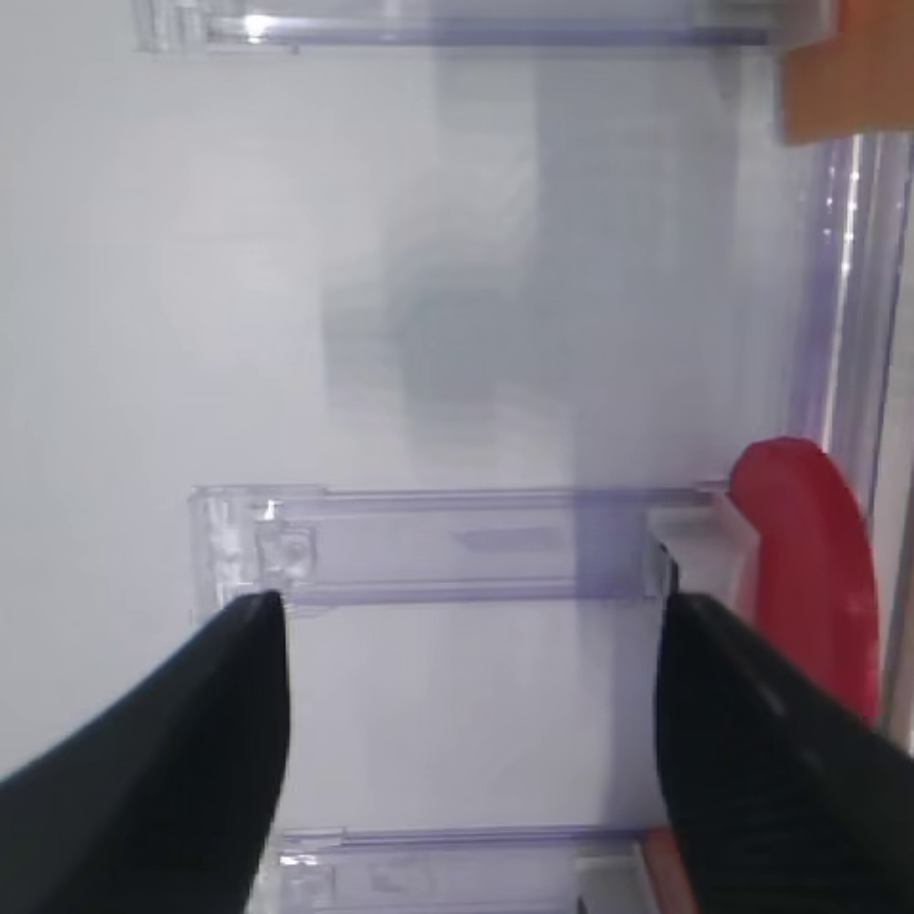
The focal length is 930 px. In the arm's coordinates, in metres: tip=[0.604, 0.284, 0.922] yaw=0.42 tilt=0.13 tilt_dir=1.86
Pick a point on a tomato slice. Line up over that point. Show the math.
Tomato slice: at (808, 589)
Spot straight below the gripper: (459, 393)
Gap right in the image ~ 0.075 m
Gap up in the image ~ -0.029 m
Image right, in the arm's axes = (cos(yaw), sin(yaw)) = (cos(0.42), sin(0.42)) = (0.913, 0.408)
Image up, in the arm's axes = (-sin(yaw), cos(yaw)) = (-0.408, 0.913)
Move = gap right * image right + gap up * image up = 0.075 * (0.913, 0.408) + (-0.029) * (-0.408, 0.913) = (0.080, 0.004) m
Goal = tip + move = (0.604, 0.284) + (0.080, 0.004) = (0.684, 0.288) m
Length of the move = sqrt(0.080**2 + 0.004**2) = 0.080 m
Lined up already (within 0.02 m)? 0.080 >= 0.02, so no
